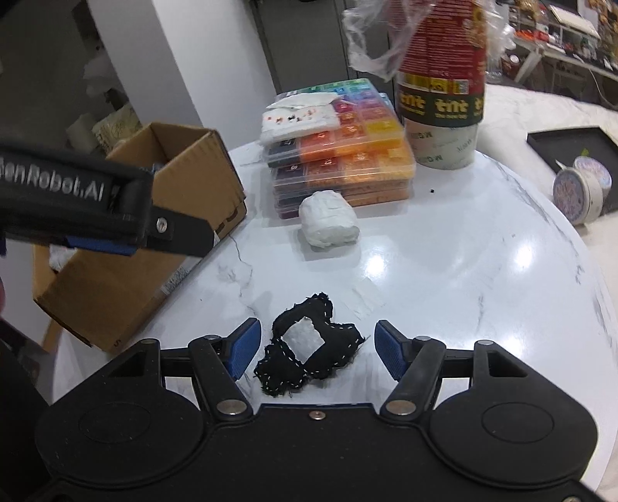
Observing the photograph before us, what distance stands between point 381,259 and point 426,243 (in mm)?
41

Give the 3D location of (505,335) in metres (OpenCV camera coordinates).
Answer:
(0.129, 0.056, 0.161)

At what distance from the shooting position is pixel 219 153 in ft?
0.726

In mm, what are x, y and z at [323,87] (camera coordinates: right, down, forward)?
(8, -225, 342)

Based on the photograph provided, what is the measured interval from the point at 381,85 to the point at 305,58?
1.598 ft

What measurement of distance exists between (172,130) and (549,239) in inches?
15.32

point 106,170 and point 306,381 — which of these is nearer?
point 106,170

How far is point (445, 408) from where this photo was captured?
2.08 inches

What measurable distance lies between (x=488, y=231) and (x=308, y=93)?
26.2cm

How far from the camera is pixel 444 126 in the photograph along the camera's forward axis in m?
0.240

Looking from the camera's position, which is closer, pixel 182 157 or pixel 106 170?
pixel 106 170

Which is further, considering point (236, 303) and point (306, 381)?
point (236, 303)

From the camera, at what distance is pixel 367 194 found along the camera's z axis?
0.828 feet

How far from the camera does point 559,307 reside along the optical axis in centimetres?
15.9

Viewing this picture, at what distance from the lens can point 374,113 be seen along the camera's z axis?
258mm

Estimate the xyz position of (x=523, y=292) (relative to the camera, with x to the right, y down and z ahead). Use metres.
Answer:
(0.156, 0.028, 0.177)

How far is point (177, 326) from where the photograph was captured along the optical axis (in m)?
0.218

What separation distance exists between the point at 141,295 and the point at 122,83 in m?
0.962

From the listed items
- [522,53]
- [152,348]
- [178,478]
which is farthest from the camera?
[522,53]

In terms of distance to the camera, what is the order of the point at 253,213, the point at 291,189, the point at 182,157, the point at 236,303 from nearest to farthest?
1. the point at 182,157
2. the point at 236,303
3. the point at 291,189
4. the point at 253,213

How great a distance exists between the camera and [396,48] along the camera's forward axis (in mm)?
180

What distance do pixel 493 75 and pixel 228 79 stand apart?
4.131 ft

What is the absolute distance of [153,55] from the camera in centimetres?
63.9
